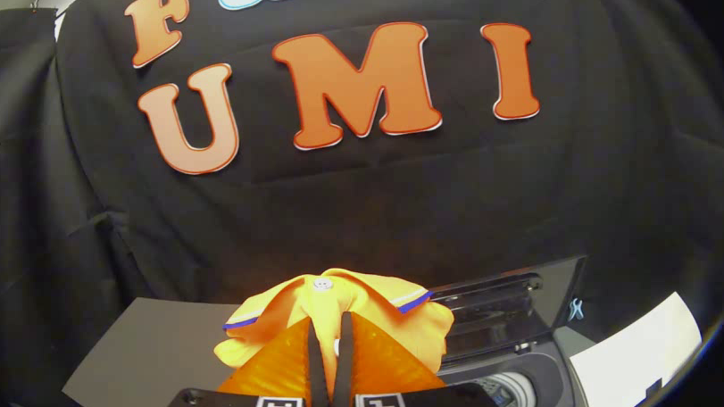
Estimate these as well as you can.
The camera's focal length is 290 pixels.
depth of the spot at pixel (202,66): 559 mm
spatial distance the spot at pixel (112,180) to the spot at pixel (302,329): 981 mm
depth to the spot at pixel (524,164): 690 mm
